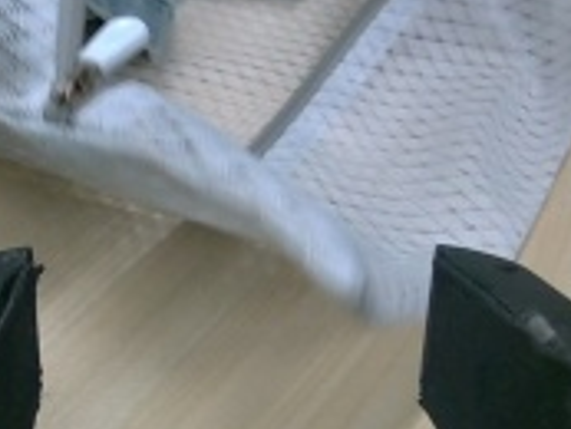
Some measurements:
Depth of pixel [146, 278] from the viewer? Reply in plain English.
The camera is 18.8 centimeters from pixel [146, 278].

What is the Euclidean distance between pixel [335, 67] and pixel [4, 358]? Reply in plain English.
I get 18.2 centimeters.

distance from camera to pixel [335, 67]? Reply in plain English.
Approximately 24.3 centimeters.

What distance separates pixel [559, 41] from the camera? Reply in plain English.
Depth: 26.3 centimeters.

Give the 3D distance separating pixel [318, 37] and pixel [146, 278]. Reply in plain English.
My estimate is 10.9 centimeters.

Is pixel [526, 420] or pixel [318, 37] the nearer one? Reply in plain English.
Pixel [526, 420] is closer.

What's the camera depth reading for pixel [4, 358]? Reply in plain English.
It's 8.0 centimeters away.

